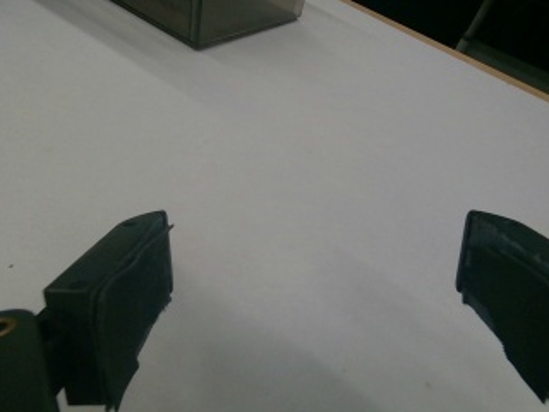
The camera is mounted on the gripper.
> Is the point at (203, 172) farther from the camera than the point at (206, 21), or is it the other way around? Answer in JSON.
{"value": "point at (206, 21)"}
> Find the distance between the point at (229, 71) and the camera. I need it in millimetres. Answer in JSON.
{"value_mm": 244}
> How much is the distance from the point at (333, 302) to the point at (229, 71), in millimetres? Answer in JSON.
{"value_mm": 171}
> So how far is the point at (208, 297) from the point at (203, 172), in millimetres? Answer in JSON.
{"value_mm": 64}
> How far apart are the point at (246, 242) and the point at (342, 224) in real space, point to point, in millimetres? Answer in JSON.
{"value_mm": 46}
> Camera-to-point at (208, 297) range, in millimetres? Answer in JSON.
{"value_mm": 128}
